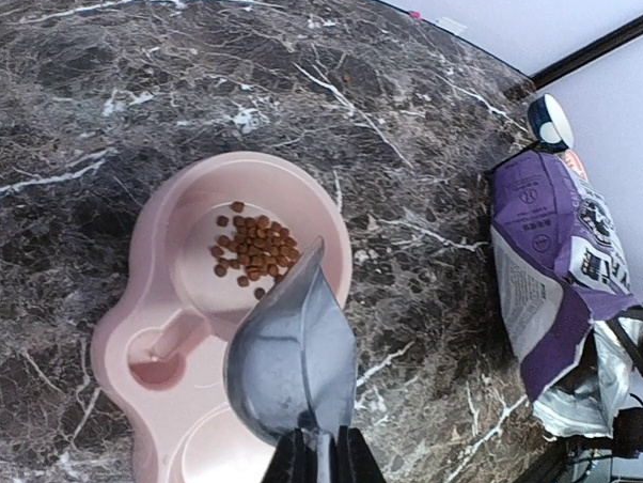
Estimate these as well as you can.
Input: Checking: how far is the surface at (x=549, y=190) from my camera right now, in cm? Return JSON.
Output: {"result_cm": 36}
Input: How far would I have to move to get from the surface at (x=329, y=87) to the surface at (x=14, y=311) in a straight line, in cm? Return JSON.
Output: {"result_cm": 35}
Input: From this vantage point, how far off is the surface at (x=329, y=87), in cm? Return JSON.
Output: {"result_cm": 36}
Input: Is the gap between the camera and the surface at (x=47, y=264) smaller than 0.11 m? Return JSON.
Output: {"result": false}
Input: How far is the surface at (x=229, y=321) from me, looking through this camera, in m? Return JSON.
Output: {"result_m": 0.24}
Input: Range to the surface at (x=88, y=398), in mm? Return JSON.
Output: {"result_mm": 193}
